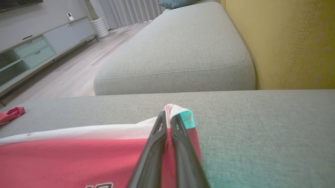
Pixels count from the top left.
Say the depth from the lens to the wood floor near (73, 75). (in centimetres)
153.6 centimetres
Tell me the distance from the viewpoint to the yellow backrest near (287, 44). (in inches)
9.6 inches
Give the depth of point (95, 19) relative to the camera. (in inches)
109.4 inches
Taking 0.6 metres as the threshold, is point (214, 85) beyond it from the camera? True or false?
false
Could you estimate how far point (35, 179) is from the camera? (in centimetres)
14.4 centimetres
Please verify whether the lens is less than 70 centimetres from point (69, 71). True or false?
false
